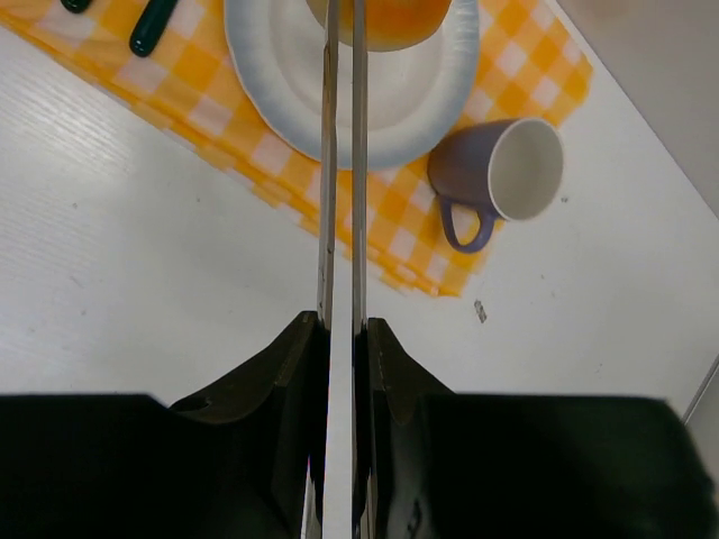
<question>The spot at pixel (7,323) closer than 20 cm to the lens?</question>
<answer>No</answer>
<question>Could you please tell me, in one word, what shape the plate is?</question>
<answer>Round</answer>
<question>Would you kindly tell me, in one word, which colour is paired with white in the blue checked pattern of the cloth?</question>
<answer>Yellow</answer>
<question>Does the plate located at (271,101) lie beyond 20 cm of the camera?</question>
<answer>Yes</answer>
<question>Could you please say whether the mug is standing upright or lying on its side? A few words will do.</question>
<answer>Lying on its side</answer>
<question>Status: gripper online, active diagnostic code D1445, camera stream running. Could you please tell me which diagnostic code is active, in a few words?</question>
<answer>Diagnostic code D1445</answer>
